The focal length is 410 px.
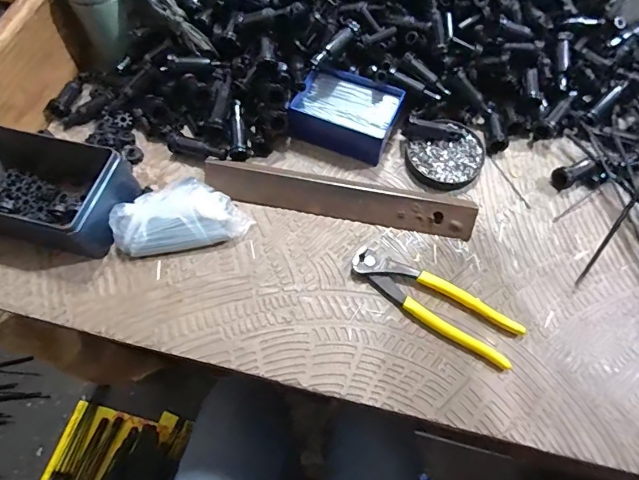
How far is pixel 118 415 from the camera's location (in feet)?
3.513

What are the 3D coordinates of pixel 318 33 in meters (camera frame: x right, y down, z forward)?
(-0.001, -0.230, 0.458)

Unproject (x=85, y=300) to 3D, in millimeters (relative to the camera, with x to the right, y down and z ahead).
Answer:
(-227, 59, 399)

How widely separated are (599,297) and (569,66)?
263 mm

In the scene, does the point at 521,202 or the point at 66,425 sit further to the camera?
the point at 66,425

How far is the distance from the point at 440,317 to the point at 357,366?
0.093 m

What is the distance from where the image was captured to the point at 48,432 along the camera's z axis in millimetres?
1080

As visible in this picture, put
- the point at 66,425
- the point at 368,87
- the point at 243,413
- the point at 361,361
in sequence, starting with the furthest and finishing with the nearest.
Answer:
the point at 66,425, the point at 243,413, the point at 368,87, the point at 361,361

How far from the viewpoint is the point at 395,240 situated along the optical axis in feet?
1.402

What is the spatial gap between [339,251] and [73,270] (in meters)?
0.270

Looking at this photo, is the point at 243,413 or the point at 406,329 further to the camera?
the point at 243,413

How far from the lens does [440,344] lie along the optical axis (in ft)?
1.247

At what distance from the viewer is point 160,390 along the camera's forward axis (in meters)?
1.198

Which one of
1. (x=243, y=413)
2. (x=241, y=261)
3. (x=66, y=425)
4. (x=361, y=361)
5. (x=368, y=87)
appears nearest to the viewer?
(x=361, y=361)

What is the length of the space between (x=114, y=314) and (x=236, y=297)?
0.379ft

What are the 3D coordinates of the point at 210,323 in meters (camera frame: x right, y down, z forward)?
(-0.104, 0.079, 0.391)

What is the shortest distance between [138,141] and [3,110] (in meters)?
0.134

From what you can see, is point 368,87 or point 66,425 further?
point 66,425

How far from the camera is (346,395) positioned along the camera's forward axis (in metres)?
0.364

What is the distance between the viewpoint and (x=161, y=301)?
39.8cm

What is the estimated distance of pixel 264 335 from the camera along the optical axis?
15.09 inches

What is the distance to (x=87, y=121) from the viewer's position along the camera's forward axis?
49.7 cm

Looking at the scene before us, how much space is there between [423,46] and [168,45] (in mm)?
289
